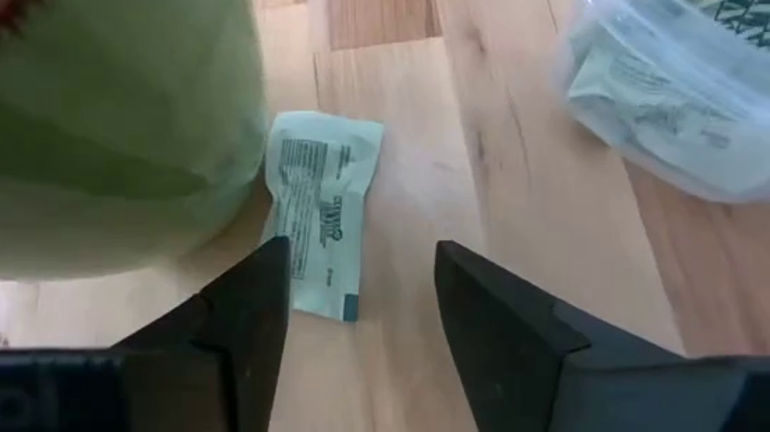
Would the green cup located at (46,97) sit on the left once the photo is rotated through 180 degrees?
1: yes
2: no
2: no

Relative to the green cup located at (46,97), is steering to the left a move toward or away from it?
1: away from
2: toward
2: toward

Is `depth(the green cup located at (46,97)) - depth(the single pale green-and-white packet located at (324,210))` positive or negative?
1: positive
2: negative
2: negative

